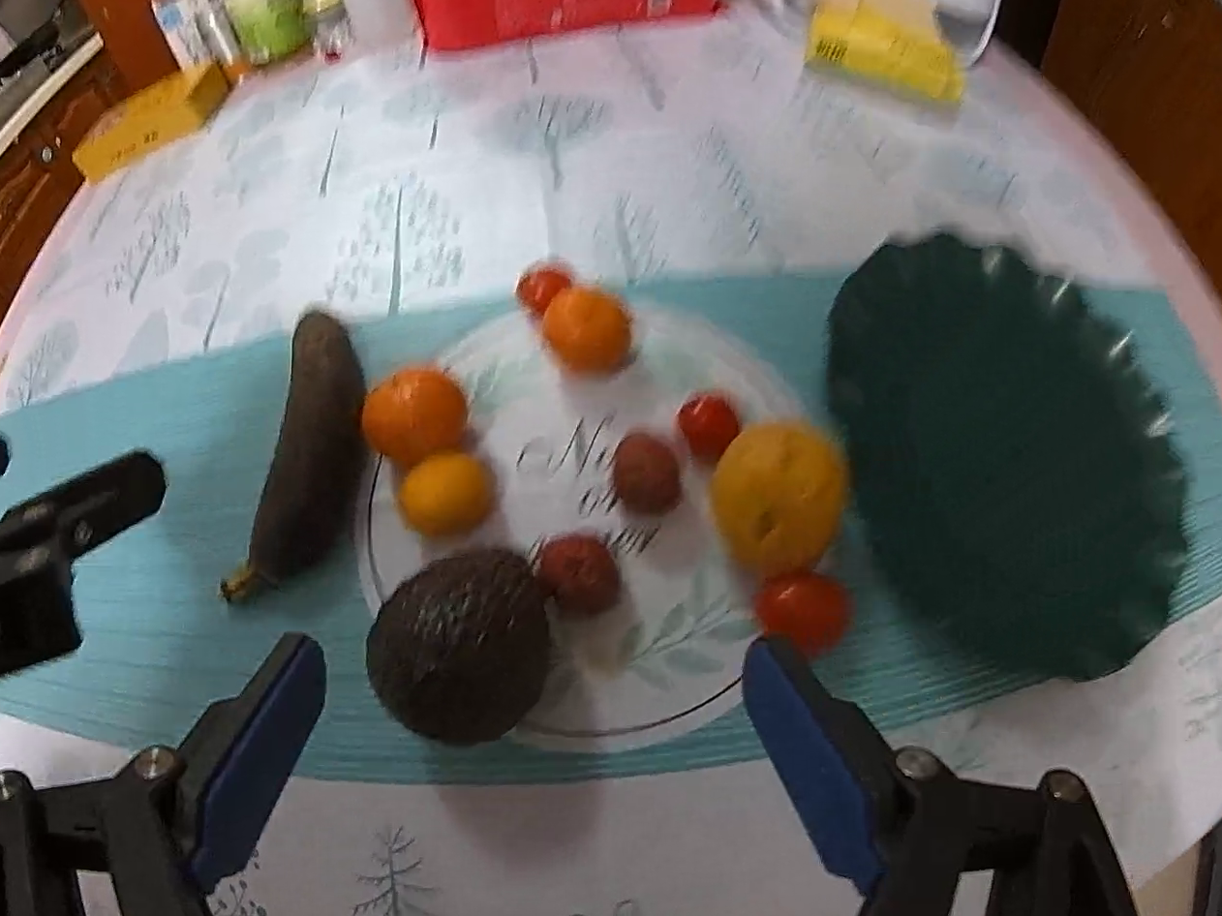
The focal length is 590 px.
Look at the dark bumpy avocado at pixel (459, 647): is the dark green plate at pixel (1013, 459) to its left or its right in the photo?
right
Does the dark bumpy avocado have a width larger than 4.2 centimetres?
Yes
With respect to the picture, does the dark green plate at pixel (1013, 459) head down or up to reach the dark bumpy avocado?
down
